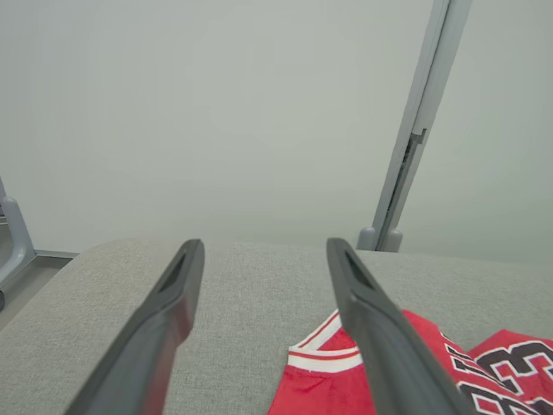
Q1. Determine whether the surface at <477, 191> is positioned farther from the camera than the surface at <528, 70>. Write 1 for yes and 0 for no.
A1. 1

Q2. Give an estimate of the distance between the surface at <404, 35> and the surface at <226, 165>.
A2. Around 46.1 centimeters, point to point.

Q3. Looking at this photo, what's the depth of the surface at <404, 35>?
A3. It's about 60.9 centimeters away.

